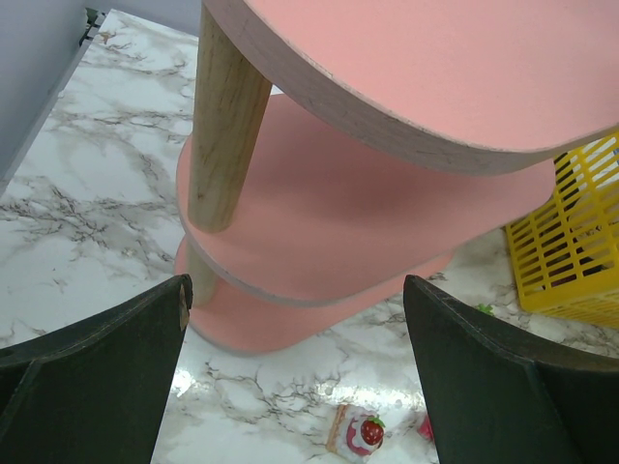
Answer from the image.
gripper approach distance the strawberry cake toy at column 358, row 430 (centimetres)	0.6
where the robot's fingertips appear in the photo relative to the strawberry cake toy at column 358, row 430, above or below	above
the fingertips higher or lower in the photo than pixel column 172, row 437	higher
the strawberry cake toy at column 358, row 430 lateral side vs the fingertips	right
